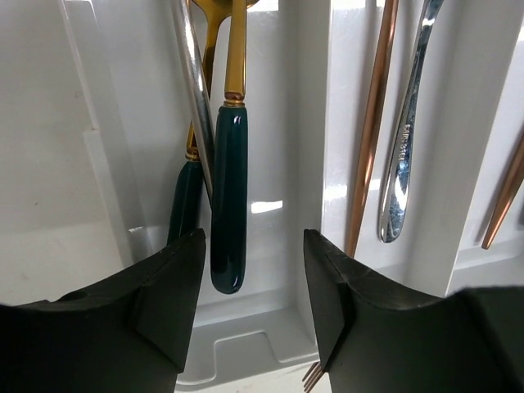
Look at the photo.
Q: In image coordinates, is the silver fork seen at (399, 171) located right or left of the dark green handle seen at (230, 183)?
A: Right
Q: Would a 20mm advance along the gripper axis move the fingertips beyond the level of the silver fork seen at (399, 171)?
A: No
